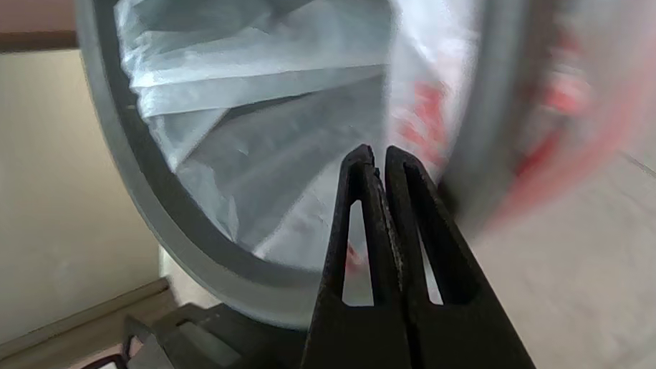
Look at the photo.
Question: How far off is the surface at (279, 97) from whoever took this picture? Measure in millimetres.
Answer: ~232 mm

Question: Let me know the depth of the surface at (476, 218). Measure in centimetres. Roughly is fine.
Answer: ~12 cm

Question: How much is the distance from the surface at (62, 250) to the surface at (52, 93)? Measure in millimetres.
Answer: ~403 mm

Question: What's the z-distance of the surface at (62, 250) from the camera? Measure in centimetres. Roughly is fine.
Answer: ~101 cm

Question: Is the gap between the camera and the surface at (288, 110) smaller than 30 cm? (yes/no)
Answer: Yes

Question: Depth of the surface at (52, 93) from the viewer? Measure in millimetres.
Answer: ~750 mm

